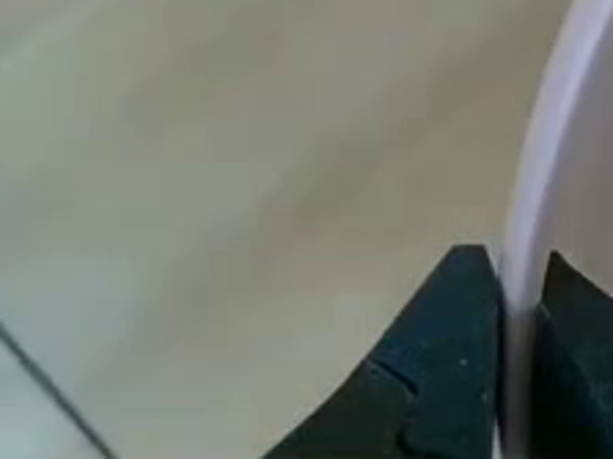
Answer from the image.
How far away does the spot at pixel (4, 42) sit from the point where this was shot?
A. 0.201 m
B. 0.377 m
A. 0.201 m
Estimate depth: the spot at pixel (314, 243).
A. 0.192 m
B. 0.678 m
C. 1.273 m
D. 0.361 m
A. 0.192 m
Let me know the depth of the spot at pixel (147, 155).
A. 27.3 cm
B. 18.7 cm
B. 18.7 cm
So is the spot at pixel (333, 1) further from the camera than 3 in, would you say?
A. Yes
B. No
A. Yes
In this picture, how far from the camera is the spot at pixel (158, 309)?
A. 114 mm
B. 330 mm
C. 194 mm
C. 194 mm
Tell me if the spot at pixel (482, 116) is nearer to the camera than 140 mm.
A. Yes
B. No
B. No
